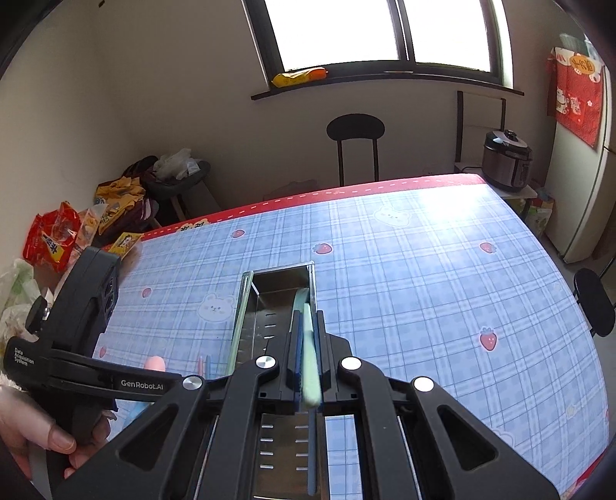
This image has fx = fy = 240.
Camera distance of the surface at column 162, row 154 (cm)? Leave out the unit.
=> 106.3
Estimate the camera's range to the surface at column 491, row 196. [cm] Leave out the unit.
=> 37.1
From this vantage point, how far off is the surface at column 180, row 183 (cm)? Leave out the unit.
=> 92.0
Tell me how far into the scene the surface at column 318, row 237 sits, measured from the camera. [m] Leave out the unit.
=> 0.394
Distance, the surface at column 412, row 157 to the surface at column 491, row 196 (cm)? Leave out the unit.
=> 86.3
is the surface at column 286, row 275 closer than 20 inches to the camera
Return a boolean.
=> True
